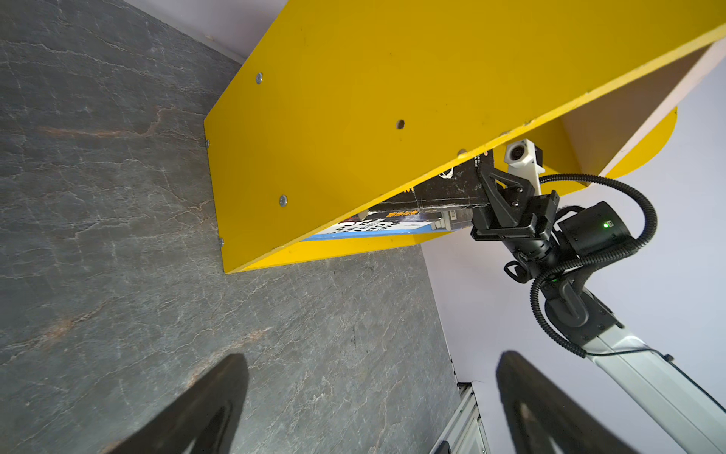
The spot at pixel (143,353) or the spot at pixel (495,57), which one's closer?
spot at pixel (495,57)
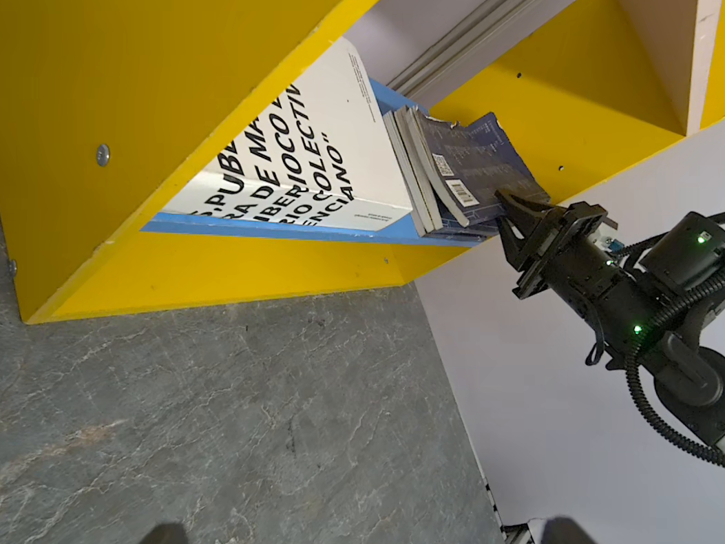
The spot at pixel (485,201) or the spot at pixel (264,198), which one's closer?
spot at pixel (264,198)
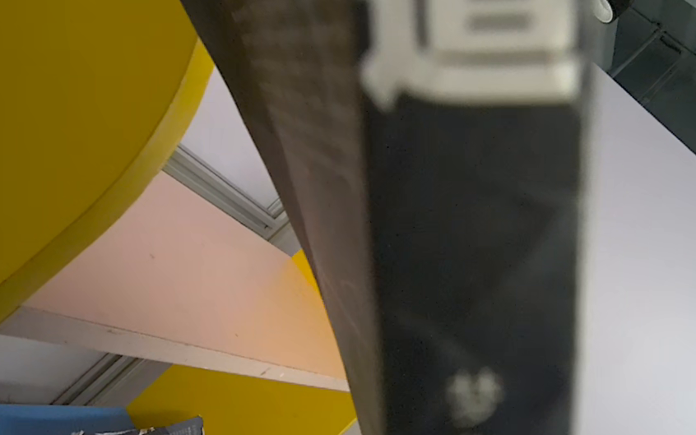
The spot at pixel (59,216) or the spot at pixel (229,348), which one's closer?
spot at pixel (59,216)
